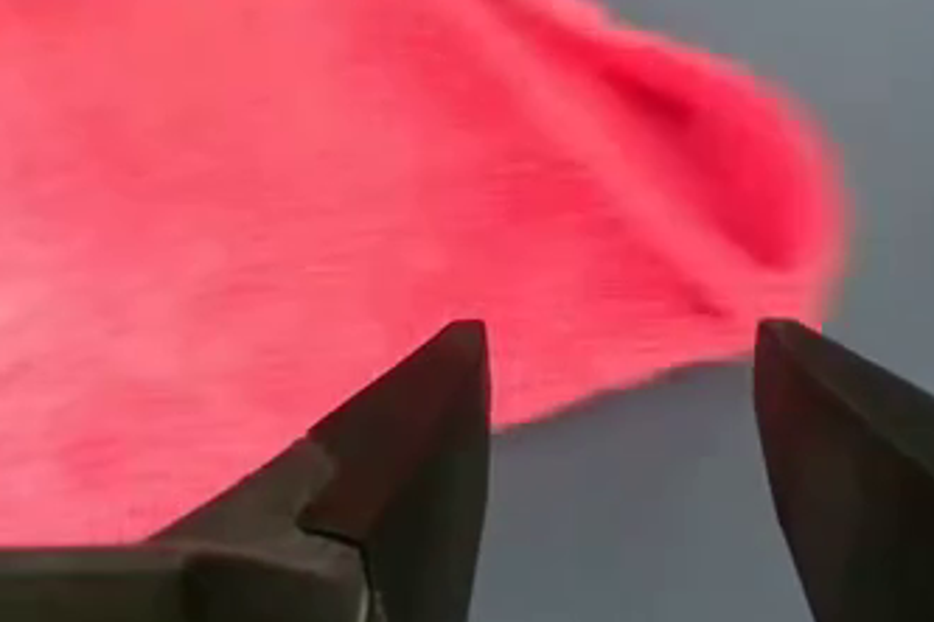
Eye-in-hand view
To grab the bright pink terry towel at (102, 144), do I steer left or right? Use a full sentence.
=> To line up with the bright pink terry towel at (102, 144), the gripper must shift left.
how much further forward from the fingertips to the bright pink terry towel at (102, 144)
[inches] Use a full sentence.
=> For the fingertips to be even with the bright pink terry towel at (102, 144), the arm must advance 2.9 inches.
